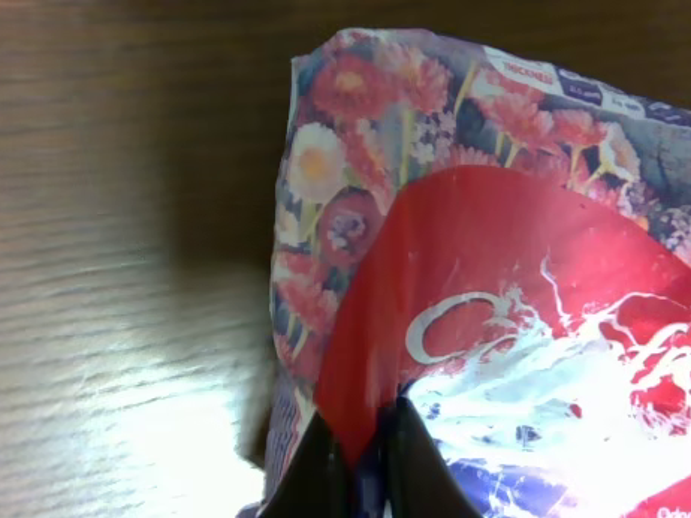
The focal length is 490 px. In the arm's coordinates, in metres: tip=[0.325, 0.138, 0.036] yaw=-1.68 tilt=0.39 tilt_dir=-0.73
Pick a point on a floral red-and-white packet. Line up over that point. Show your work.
Floral red-and-white packet: at (548, 261)
Spot straight below the gripper: (355, 445)
Offset right in the picture ≈ 0.036 m
Offset up in the picture ≈ 0.036 m
Picture right, in the arm's axes = (cos(yaw), sin(yaw)) = (cos(-1.68), sin(-1.68)) = (-0.109, -0.994)
Picture up, in the arm's axes = (-sin(yaw), cos(yaw)) = (0.994, -0.109)
Move = offset right * picture right + offset up * picture up = 0.036 * (-0.109, -0.994) + 0.036 * (0.994, -0.109) = (0.032, -0.040) m
Goal = tip + move = (0.325, 0.138) + (0.032, -0.040) = (0.357, 0.098) m
Length of the move = sqrt(0.032^2 + (-0.040)^2) = 0.051 m
Lined up already (within 0.02 m)? 0.051 >= 0.02, so no
